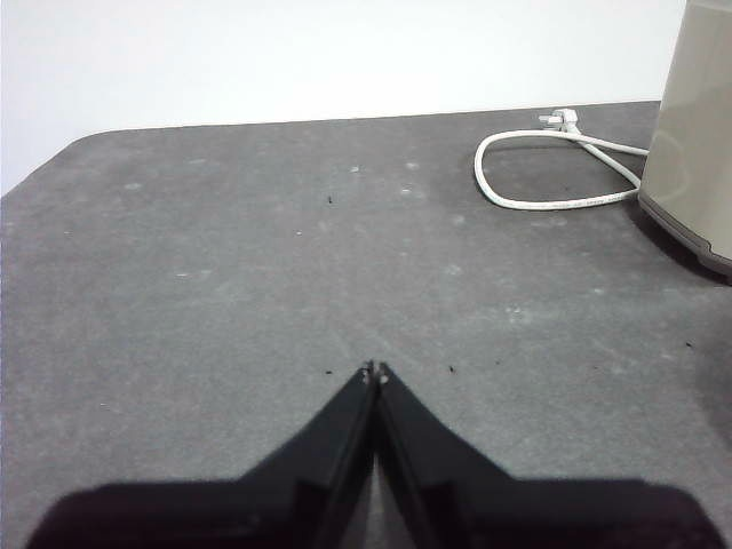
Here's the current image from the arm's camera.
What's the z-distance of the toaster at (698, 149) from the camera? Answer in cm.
36.0 cm, roughly.
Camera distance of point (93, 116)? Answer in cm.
73.0 cm, roughly.
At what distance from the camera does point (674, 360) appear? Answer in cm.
Maybe 30.7 cm.
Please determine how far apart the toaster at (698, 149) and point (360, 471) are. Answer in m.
0.364 m or so.
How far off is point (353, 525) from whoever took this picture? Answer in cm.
Somewhere near 9.8 cm.
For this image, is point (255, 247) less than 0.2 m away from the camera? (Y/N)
N
